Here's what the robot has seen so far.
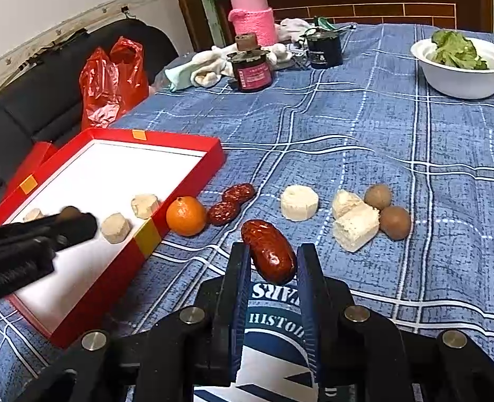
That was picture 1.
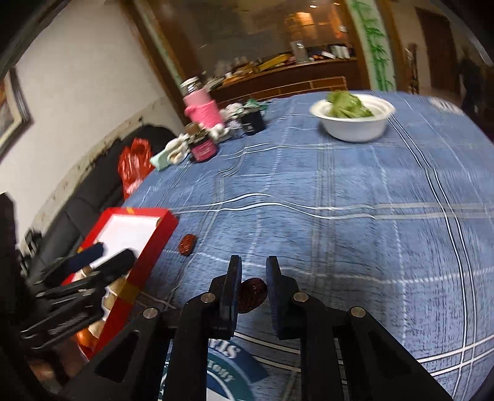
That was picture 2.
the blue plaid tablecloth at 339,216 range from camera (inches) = 7.2
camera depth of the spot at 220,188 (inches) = 11.3
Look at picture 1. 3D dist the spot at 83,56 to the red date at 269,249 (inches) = 57.4
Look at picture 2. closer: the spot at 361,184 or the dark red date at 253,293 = dark red date at 253,293
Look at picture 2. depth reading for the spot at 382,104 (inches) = 9.4
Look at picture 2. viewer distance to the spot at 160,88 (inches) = 56.1
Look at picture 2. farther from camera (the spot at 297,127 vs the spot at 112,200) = spot at 112,200
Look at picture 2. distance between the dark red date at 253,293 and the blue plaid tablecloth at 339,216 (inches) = 4.9
